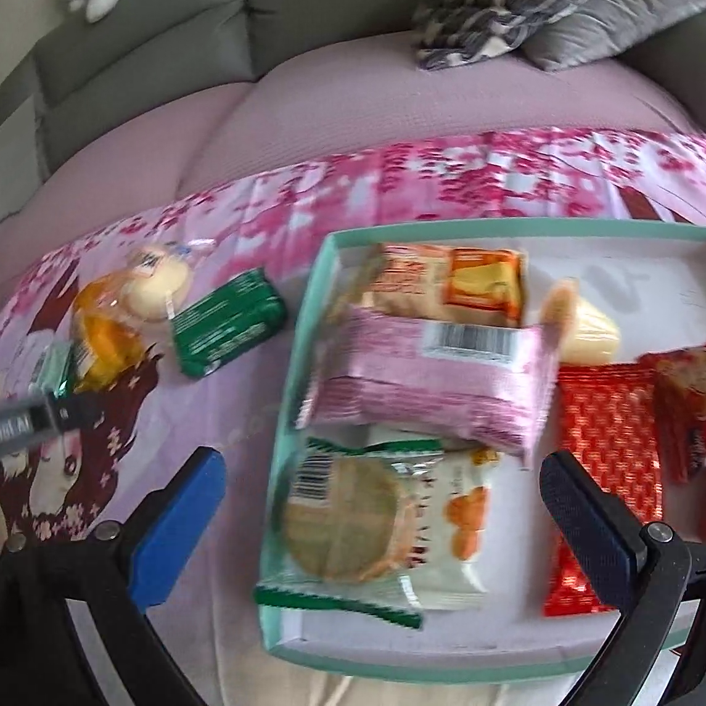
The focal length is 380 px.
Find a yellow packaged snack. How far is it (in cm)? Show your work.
Pixel: (422, 281)
Opposite edges: (360, 278), (522, 289)
Size in pixels = √((522 − 360)² + (289 − 278)²) = 162 px
Real size ≈ 8.5 cm
Distance from the camera = focal length × real size / size in pixels = 380 × 8.5 / 162 = 19.9 cm
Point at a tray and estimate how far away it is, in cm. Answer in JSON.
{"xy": [673, 284], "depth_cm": 19.4}
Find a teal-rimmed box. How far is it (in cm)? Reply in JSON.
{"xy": [467, 228], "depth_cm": 21.7}
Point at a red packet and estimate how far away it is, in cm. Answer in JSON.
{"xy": [607, 404], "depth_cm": 15.3}
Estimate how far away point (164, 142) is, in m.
0.532
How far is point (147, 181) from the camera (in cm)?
45.6
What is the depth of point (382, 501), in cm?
12.6
